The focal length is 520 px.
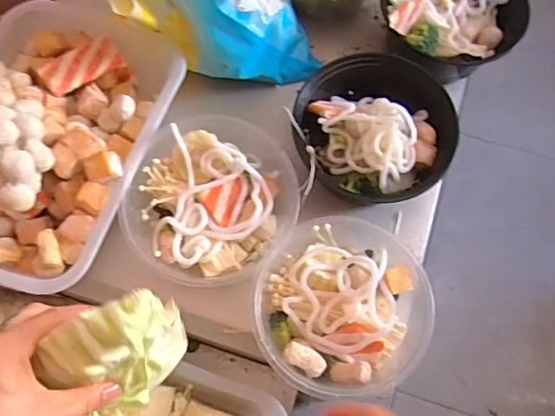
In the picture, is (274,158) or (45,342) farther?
(274,158)

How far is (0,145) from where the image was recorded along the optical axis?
0.44 metres

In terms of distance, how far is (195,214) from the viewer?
50.0cm

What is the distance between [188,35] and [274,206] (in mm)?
213

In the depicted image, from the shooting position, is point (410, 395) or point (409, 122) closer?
point (409, 122)

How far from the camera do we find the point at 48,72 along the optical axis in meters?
0.56

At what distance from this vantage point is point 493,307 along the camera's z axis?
4.753 ft

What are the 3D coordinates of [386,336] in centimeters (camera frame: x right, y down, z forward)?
(10.1, 11.9, 47.4)

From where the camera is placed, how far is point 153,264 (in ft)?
1.59

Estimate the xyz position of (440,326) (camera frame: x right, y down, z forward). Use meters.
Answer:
(0.458, 0.333, 1.437)

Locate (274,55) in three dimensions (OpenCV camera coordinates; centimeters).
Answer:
(-0.3, -17.4, 59.0)

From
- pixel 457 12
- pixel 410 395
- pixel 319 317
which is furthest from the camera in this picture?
pixel 410 395

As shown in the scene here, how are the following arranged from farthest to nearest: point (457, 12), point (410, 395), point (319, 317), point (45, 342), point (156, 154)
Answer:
1. point (410, 395)
2. point (457, 12)
3. point (156, 154)
4. point (319, 317)
5. point (45, 342)

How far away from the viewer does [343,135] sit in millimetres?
528

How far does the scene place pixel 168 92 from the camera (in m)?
0.53

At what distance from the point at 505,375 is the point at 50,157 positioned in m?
1.32

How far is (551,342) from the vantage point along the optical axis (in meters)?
1.40

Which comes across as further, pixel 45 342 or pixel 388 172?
pixel 388 172

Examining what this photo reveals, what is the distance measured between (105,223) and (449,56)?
41.8cm

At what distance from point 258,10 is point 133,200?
0.797 feet

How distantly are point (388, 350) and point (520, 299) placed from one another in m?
1.15

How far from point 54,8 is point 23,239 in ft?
0.91

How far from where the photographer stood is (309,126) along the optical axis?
54.5cm
